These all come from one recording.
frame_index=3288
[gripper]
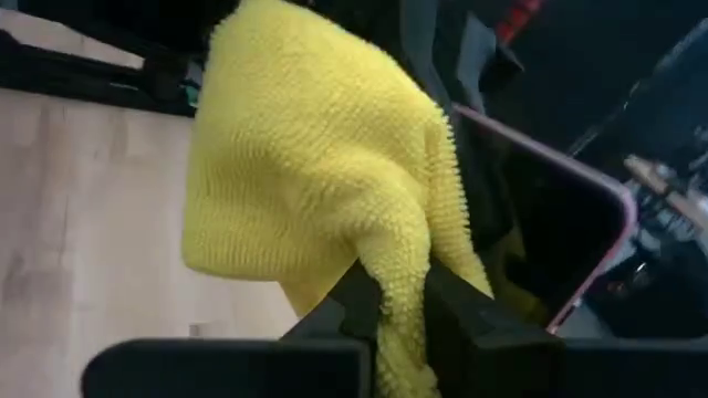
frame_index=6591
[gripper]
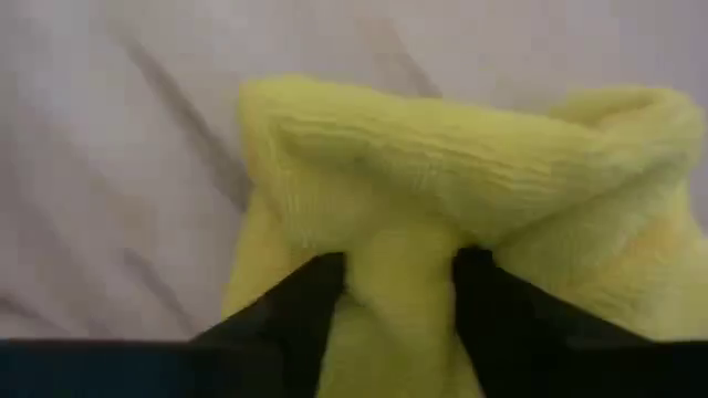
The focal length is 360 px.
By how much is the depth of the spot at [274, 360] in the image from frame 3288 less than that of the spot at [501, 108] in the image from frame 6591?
6.0 centimeters.
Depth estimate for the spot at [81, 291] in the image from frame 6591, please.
9.8 centimeters.
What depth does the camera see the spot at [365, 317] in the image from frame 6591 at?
10.0 centimeters.
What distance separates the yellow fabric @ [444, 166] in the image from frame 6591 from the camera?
8.6 centimeters.
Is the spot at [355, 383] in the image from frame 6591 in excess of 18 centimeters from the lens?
No.
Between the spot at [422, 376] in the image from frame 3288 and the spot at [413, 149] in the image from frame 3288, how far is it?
5.3 centimeters.
